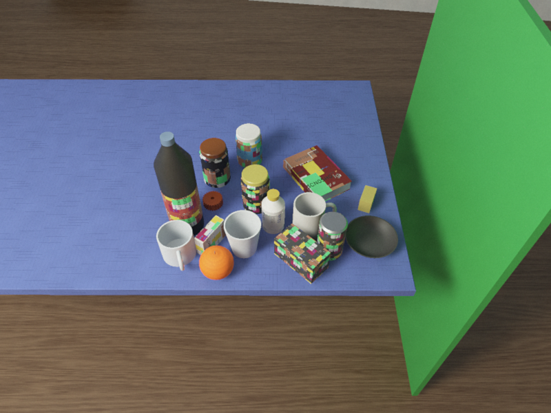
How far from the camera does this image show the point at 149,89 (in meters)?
1.60

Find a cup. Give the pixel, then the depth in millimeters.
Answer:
(242, 229), 1162 millimeters

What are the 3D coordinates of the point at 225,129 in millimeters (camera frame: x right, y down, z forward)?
(-160, -247, 1460)

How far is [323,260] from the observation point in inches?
42.12

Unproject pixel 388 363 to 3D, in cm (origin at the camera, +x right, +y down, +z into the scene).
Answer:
(43.4, 60.7, 175.3)

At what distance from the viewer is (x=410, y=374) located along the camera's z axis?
1.70 metres

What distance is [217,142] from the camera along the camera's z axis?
1.23 m

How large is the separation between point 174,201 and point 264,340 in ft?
3.07

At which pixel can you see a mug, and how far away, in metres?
[310,208], 1.189 metres

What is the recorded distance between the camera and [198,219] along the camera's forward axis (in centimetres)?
116.4

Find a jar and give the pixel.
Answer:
[215,162]

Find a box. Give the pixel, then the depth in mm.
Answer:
(302, 252), 1078 mm

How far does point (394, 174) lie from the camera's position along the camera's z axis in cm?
192.6

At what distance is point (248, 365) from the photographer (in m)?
1.75

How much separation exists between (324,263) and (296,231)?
0.10m

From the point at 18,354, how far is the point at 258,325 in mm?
942

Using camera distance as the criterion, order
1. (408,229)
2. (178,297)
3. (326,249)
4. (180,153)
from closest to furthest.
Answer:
(180,153) < (326,249) < (408,229) < (178,297)

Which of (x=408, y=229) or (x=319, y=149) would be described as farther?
(x=408, y=229)

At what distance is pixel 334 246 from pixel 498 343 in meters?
1.12

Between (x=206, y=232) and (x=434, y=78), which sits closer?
(x=206, y=232)

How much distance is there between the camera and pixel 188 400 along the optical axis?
1.67m
